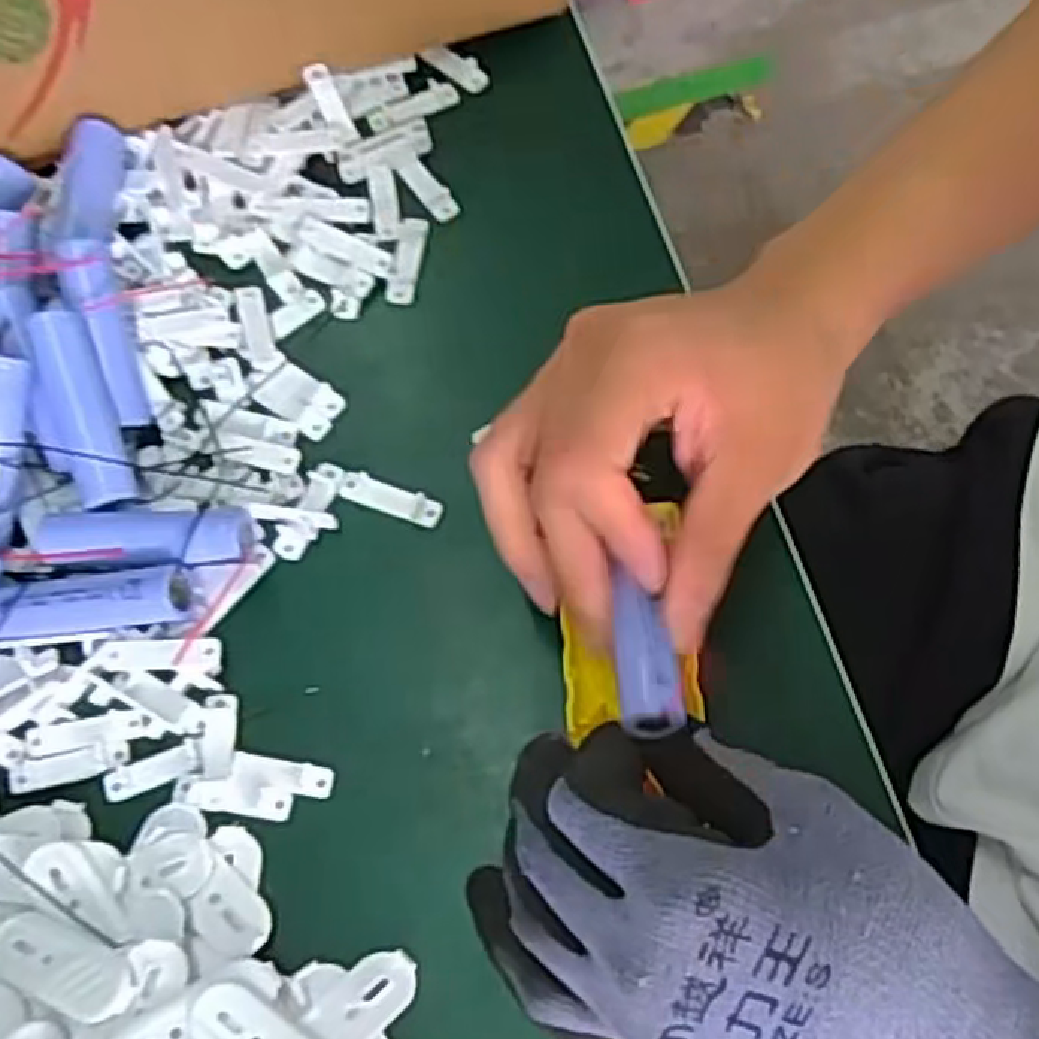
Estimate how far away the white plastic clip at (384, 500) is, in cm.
37.3
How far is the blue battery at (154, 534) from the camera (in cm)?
35.4
